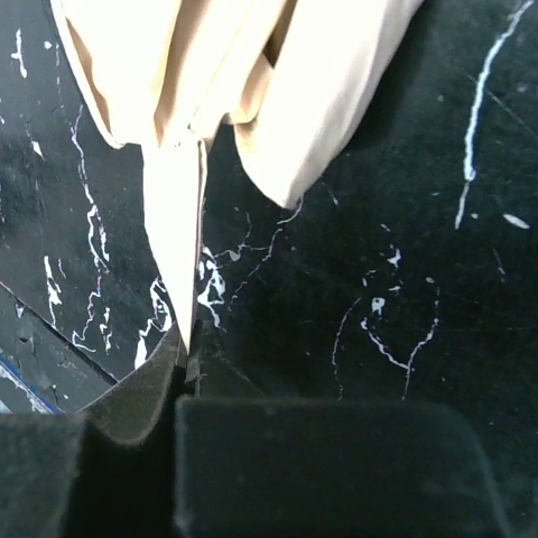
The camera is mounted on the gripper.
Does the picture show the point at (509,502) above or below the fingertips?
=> Below
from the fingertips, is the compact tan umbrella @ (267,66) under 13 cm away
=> Yes
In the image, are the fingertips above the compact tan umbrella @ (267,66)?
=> No
